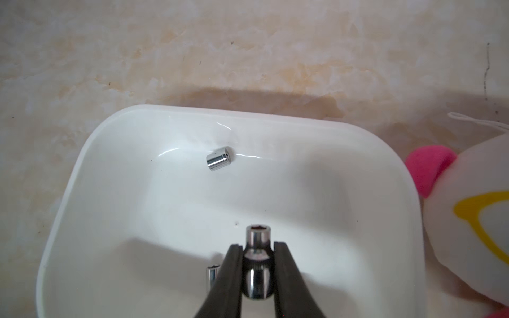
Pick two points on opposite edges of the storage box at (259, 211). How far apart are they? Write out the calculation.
Real span ≈ 25.0 cm
Edges: (58, 211), (419, 211)
Span in the image = 419 - 58 = 361 px
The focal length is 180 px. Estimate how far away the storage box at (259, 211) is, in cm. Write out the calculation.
Depth = focal length · real span / span in the image = 180 · 25.0 / 361 = 12.5 cm
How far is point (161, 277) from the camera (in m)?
0.176
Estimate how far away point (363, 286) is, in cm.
15.2
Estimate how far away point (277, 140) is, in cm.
15.7
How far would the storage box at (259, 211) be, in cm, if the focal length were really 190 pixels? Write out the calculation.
Depth = focal length · real span / span in the image = 190 · 25.0 / 361 = 13.2 cm
